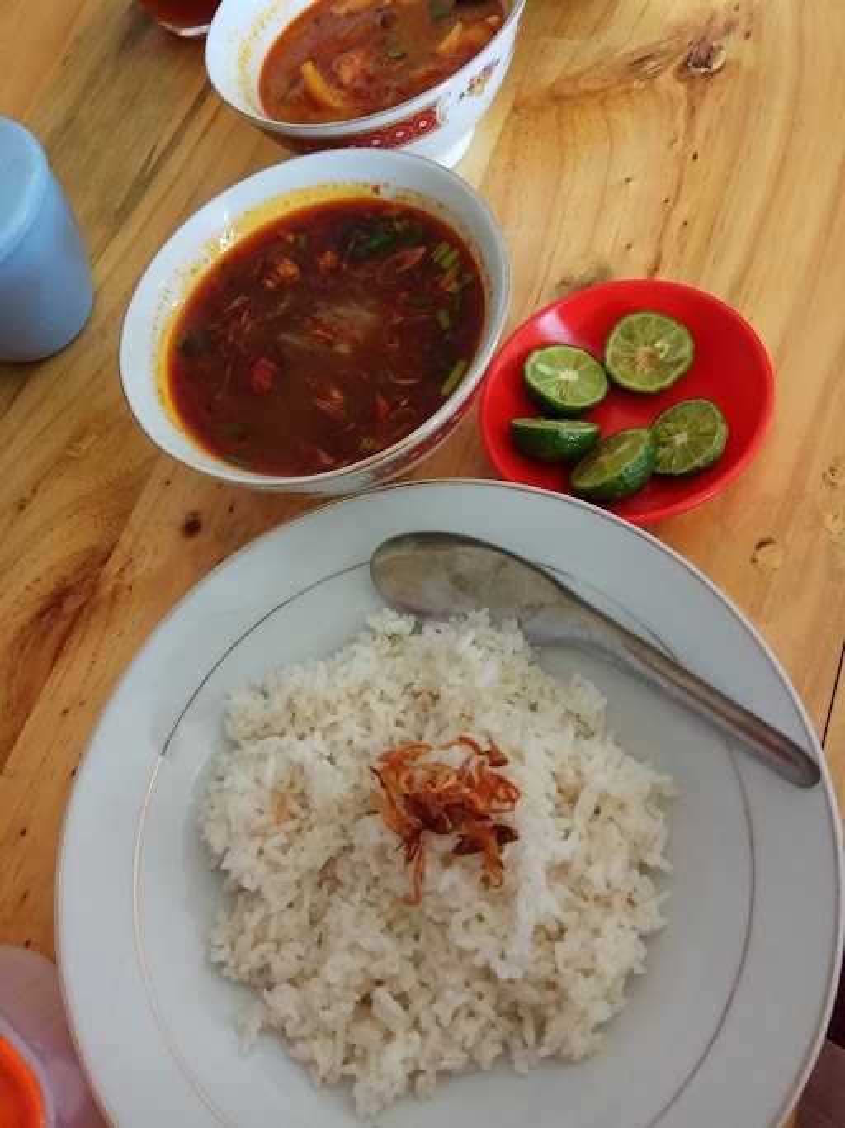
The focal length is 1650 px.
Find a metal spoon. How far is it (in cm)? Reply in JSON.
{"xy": [561, 621], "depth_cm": 54.1}
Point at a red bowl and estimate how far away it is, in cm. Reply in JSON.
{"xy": [708, 379], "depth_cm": 59.4}
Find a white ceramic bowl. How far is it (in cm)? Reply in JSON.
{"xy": [250, 218], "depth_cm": 61.7}
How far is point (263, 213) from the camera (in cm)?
61.9
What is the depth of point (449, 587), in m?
0.56
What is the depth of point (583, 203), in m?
0.65
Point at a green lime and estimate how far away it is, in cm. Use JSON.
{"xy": [553, 438], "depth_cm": 57.0}
